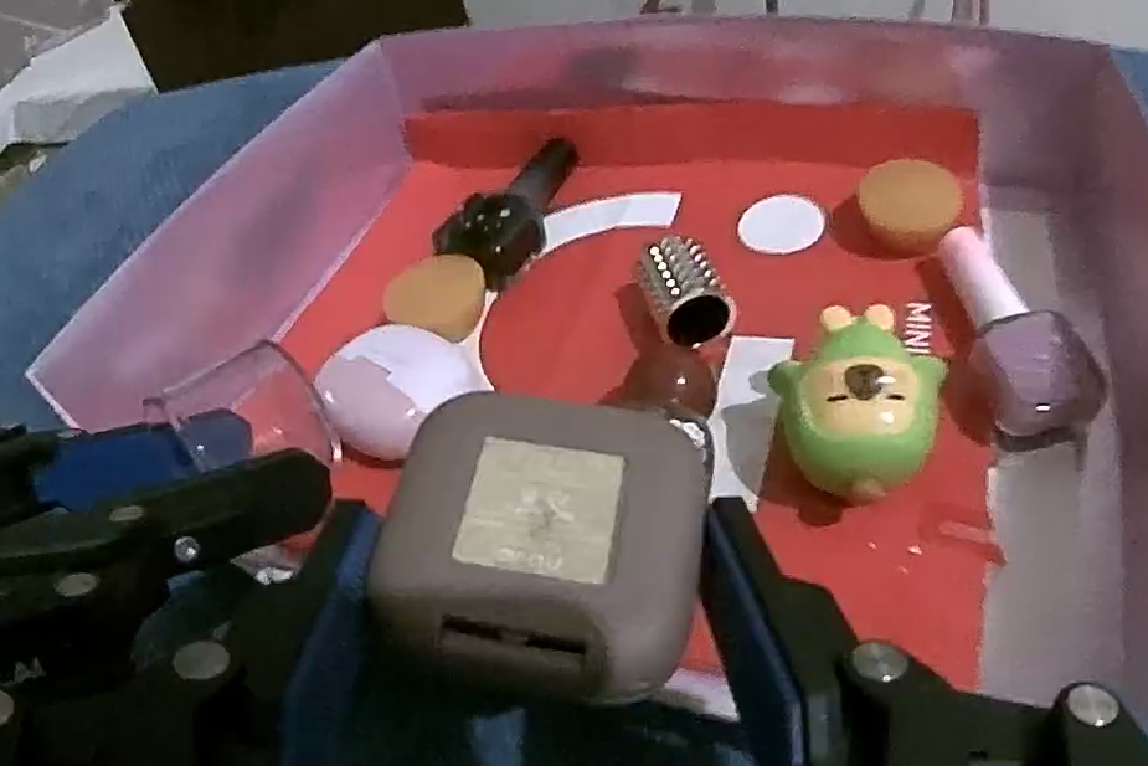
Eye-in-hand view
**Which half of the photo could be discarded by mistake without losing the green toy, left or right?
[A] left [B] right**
A

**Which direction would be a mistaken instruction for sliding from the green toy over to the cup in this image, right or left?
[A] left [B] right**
B

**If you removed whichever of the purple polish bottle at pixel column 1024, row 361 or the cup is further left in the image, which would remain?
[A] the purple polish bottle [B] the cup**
A

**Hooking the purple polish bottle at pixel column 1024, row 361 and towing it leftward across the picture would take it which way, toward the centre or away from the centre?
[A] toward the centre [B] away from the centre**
A

